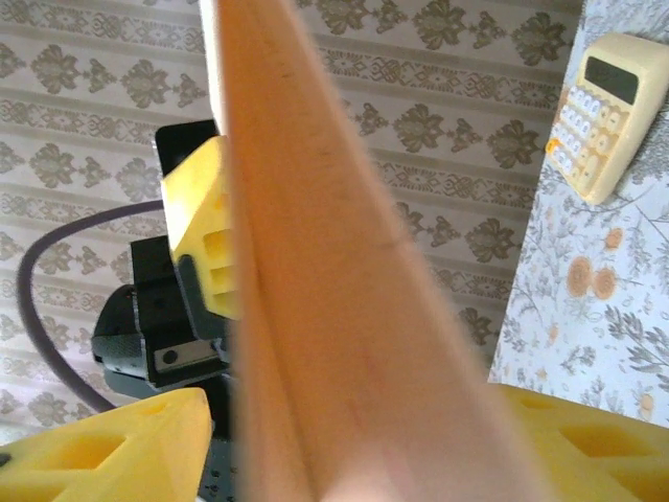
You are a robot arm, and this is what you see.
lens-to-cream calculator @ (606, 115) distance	34.6cm
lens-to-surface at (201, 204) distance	12.2cm
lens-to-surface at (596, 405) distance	33.4cm
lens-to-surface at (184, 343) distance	17.6cm
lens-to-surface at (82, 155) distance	62.1cm
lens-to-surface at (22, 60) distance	59.9cm
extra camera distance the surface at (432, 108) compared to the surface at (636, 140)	25.6cm
